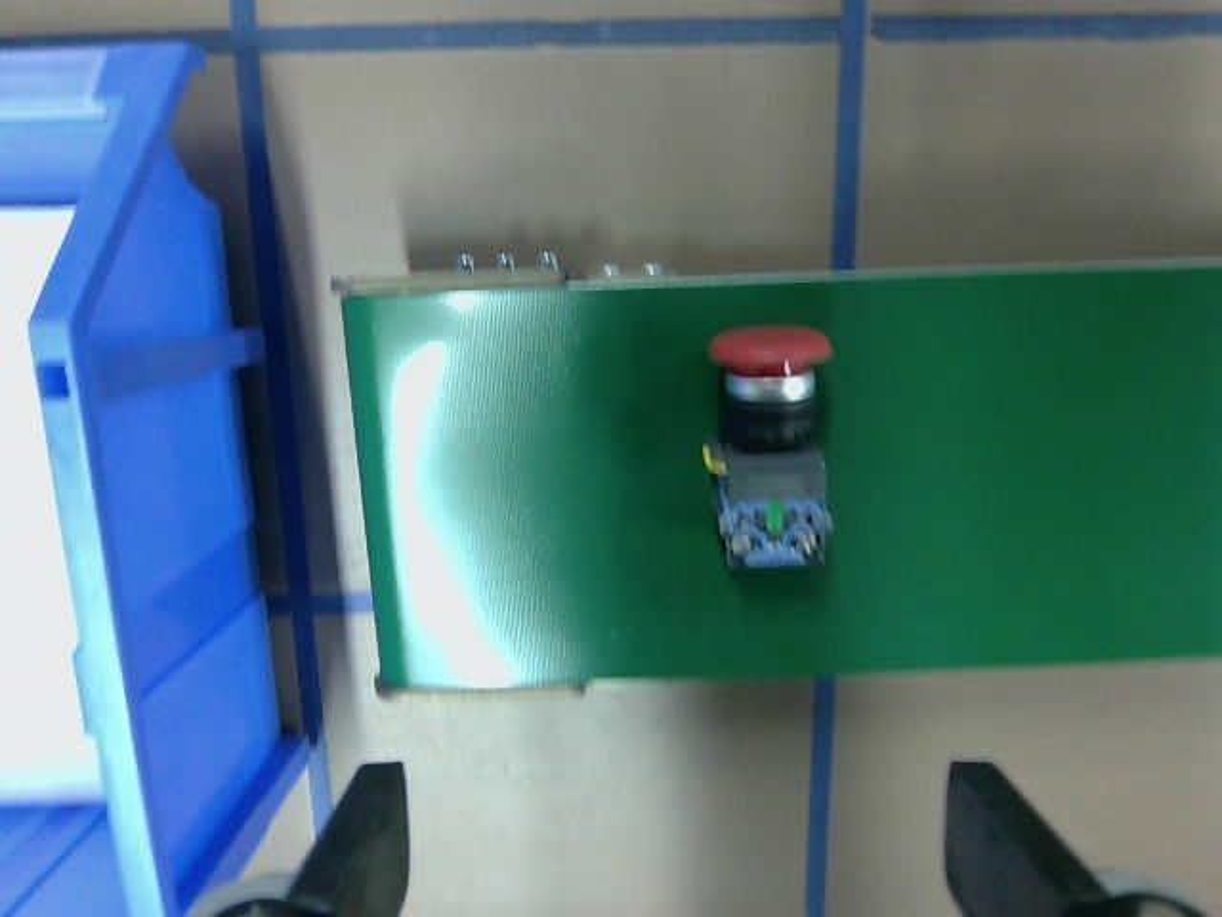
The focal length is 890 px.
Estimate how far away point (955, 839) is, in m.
0.135
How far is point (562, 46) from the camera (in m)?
0.356
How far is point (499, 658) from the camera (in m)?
0.345
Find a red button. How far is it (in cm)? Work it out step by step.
Location: (760, 348)
Opposite edges: (709, 350), (831, 350)
Size in the image = 831 - 709 = 122 px
Actual size ~ 4.3 cm
Distance from the camera = focal length * actual size / size in the image = 890 * 4.3 / 122 = 31.4 cm
